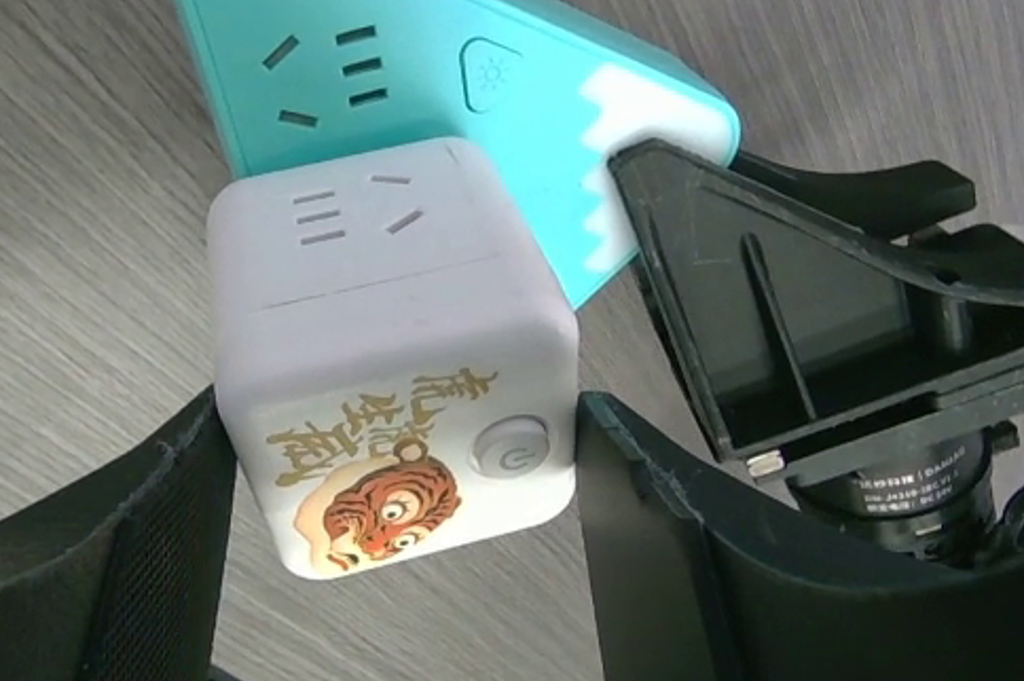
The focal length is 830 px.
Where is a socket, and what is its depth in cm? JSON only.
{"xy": [345, 34], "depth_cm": 15.6}
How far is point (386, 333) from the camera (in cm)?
12.8
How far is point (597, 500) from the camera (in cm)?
13.0
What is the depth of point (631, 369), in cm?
34.0
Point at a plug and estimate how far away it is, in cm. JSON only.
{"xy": [398, 328], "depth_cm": 12.8}
